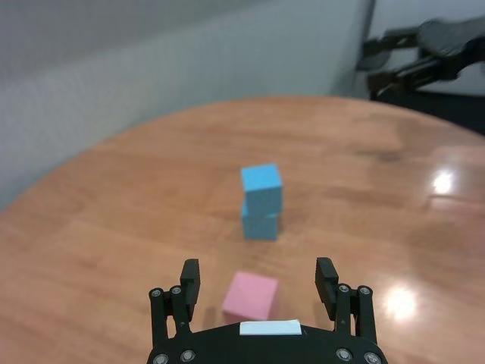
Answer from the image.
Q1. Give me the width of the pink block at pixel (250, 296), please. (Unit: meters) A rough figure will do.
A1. Around 0.03 meters, I'd say.

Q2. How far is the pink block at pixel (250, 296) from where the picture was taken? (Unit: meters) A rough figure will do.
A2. 0.19 meters.

